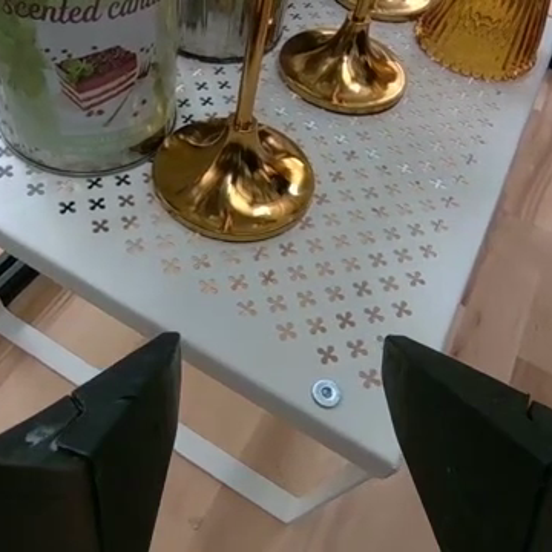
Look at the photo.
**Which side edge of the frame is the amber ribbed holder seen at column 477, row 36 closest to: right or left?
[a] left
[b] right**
[b] right

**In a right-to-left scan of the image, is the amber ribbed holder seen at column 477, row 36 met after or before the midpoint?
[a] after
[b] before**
[b] before

